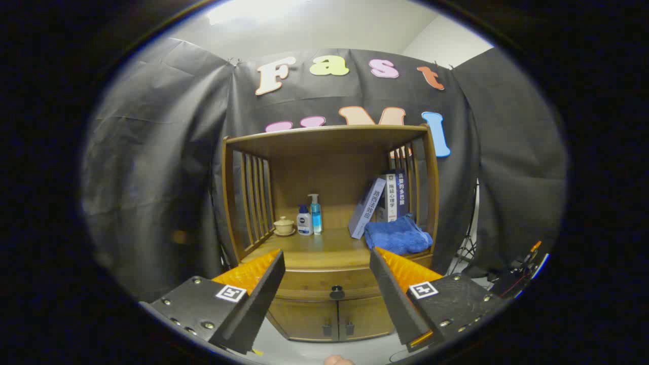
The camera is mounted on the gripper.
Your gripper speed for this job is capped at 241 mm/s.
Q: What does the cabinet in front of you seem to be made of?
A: Wood
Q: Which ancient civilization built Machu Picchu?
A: The Inca
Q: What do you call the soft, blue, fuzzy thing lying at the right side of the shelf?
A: Towel
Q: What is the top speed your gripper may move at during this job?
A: My gripper may move at up to 241 mm/s.
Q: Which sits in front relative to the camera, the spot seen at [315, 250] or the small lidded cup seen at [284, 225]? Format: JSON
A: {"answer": "spot seen at [315, 250]"}
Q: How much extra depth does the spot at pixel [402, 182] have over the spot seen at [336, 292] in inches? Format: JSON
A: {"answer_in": 8}
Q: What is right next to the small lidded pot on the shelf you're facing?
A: A white and dark blue bottle is right next to the small lidded pot.
